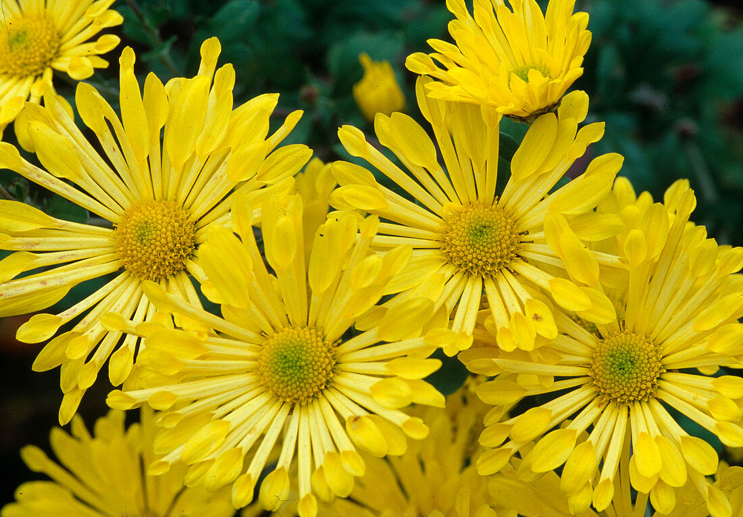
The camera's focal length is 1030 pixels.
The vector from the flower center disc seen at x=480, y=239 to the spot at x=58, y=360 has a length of 4.0 inches.
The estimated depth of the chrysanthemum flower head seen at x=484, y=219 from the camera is 9.4 inches.
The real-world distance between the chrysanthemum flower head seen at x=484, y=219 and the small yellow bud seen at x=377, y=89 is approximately 3.2 inches.
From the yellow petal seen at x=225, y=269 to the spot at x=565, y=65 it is 3.5 inches.
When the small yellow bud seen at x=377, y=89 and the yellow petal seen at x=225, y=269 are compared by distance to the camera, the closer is the yellow petal.
